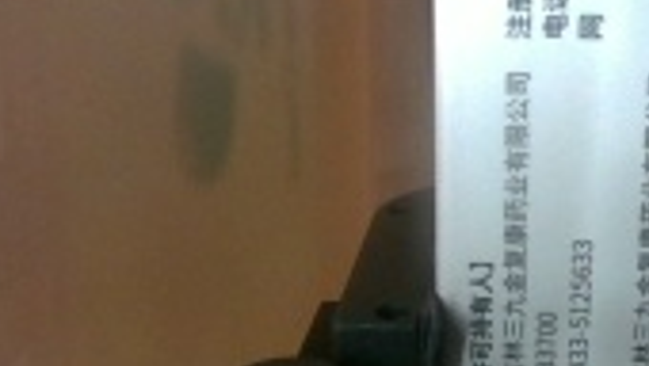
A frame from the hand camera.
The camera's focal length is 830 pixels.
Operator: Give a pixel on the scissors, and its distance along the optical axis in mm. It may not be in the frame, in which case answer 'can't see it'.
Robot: can't see it
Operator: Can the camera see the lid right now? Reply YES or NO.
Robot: NO.
